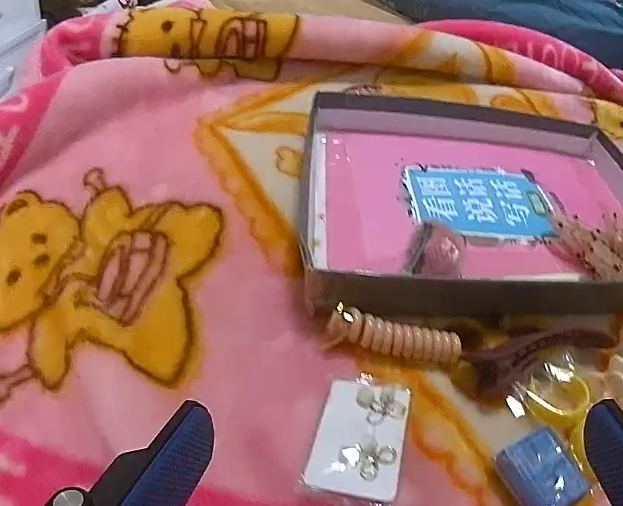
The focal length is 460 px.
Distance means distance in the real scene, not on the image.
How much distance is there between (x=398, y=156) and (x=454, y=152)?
5.9cm

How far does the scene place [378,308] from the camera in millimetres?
267

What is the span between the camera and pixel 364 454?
191 millimetres

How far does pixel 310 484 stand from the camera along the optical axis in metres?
0.179

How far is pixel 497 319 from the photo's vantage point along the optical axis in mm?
273

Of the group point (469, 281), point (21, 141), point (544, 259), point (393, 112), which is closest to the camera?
point (469, 281)

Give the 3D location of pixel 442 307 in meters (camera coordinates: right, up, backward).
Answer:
(0.079, -0.033, -0.265)

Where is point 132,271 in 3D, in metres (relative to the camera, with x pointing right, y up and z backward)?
(-0.122, -0.011, -0.293)

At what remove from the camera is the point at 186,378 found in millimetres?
233

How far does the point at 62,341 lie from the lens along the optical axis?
9.69 inches

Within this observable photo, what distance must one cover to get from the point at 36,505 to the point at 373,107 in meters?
0.411

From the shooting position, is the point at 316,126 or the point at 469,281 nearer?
the point at 469,281

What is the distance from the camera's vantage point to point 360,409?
21.3 cm

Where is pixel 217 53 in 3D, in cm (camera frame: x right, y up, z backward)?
(-11.4, 22.7, -48.3)

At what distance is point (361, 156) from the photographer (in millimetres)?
398

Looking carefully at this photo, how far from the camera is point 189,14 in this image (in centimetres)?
46.7

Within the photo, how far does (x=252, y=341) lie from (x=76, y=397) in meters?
0.110

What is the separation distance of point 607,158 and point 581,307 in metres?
0.230

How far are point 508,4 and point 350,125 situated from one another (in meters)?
0.404

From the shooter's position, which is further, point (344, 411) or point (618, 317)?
point (618, 317)

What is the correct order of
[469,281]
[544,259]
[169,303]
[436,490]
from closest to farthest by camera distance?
1. [436,490]
2. [469,281]
3. [169,303]
4. [544,259]

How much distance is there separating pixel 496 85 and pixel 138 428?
54.4cm

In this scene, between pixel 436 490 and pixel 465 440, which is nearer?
pixel 436 490
